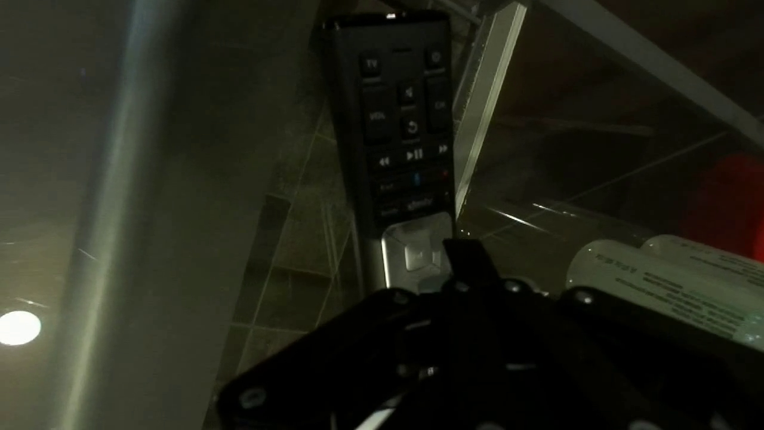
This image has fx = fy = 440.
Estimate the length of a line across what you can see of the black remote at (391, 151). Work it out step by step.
Real size ≈ 4.5 cm
Endpoints: (339, 153), (451, 150)
Apparent size = √((451 − 339)² + (153 − 150)²) = 112 px
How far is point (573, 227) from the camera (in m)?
0.30
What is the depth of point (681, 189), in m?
0.34
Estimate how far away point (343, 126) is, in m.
0.16
